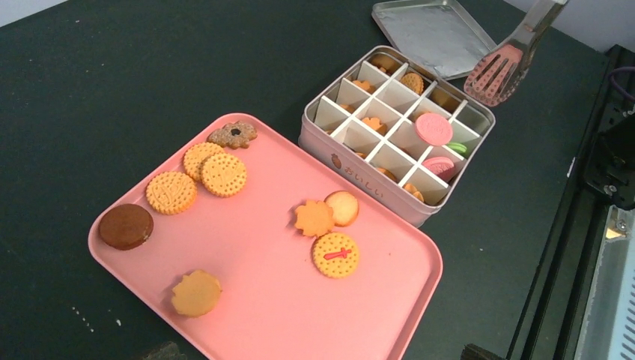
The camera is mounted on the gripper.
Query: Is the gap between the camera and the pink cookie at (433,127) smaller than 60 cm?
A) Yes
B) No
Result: A
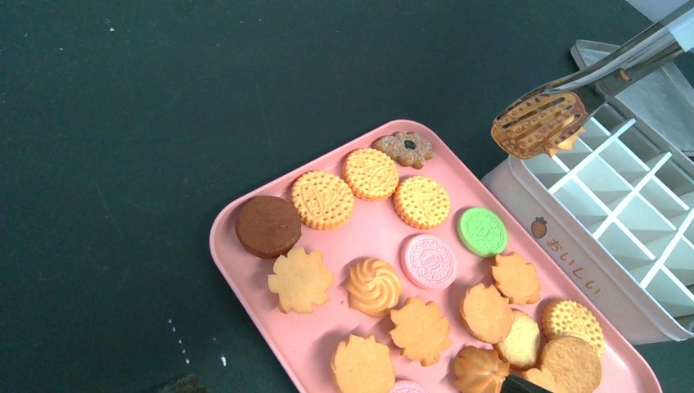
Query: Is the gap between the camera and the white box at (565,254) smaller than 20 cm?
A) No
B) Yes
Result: A
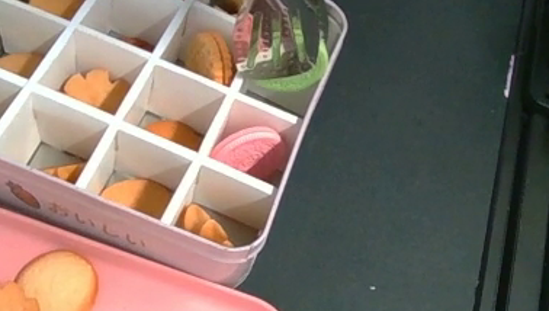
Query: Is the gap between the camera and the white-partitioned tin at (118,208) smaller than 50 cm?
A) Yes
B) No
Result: A
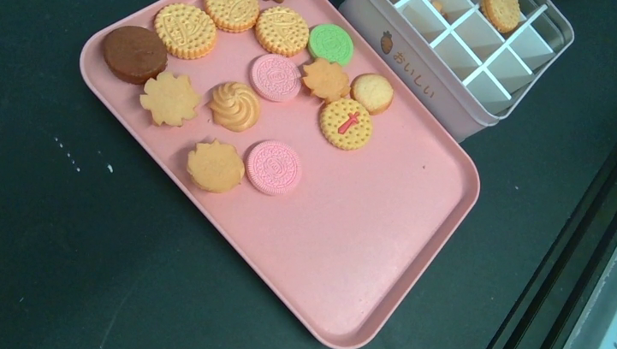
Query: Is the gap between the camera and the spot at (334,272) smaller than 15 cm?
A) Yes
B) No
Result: B
